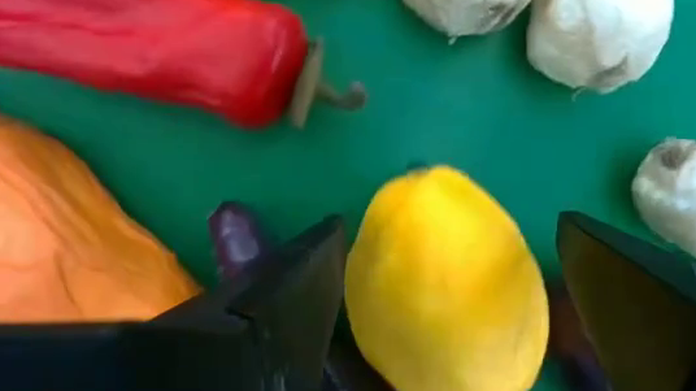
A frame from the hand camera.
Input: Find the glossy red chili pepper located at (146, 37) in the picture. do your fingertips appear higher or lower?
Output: Lower.
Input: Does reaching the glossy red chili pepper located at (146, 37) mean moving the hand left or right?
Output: Left.
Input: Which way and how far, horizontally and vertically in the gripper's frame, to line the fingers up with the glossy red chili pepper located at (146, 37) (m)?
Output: 0.076 metres to the left and 0.049 metres up.
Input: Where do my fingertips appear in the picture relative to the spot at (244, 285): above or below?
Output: Above.
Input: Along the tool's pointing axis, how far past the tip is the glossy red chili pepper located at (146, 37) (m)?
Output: 0.014 metres.
